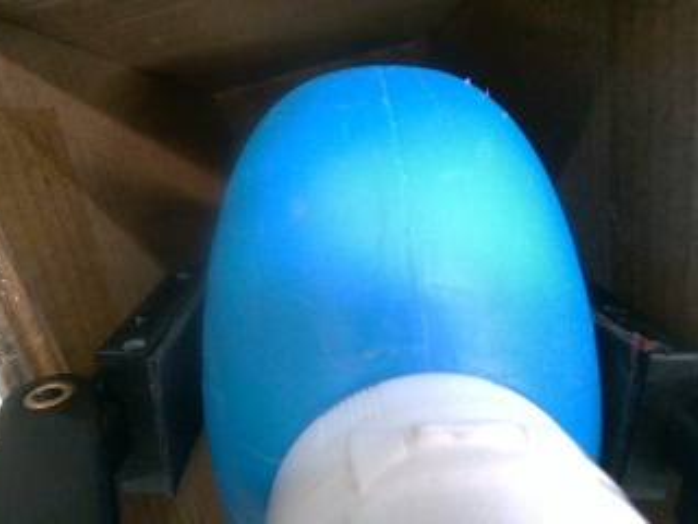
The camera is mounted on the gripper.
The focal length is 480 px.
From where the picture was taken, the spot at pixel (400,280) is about 6 cm away.
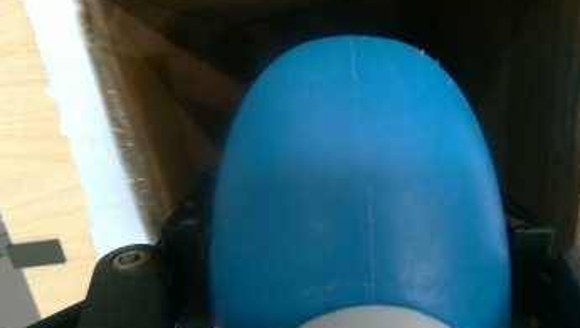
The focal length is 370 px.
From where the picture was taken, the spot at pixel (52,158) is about 28 cm away.
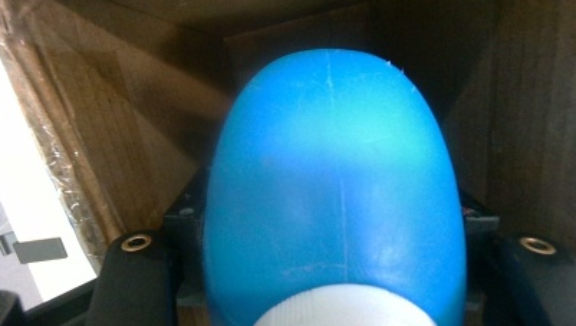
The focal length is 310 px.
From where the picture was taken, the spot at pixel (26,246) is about 28 cm away.
